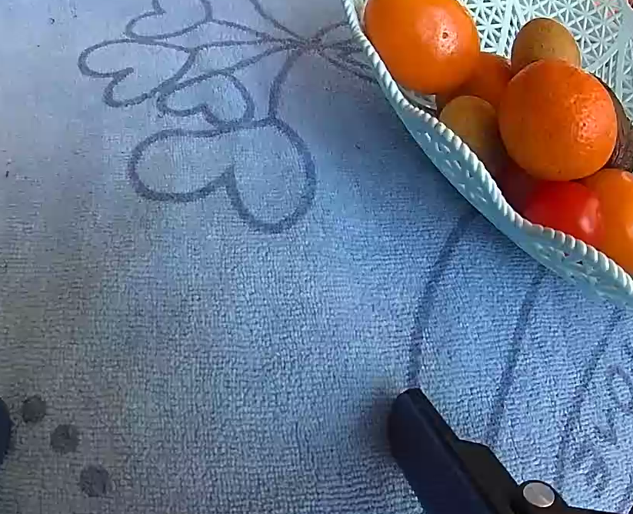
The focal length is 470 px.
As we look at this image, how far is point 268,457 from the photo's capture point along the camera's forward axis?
103mm

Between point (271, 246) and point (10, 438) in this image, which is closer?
point (10, 438)

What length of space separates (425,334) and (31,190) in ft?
0.42

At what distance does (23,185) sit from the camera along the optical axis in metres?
0.13

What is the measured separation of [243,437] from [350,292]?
5.0cm

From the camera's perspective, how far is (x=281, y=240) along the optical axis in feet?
0.45

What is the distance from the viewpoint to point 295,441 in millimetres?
107

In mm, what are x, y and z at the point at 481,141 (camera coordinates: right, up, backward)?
(54, 35, -141)

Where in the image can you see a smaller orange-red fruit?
(631, 218)

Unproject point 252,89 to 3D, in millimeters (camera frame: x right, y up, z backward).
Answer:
(-23, 65, -176)

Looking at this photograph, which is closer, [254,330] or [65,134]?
[254,330]

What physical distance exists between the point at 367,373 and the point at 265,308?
3.2 cm

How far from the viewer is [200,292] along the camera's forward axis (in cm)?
12.4

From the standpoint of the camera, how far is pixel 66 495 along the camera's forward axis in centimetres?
8.6

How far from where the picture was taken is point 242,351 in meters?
0.12

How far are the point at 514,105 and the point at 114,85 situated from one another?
0.14m

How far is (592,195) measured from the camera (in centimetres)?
12.5

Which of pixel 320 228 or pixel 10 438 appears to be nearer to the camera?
pixel 10 438
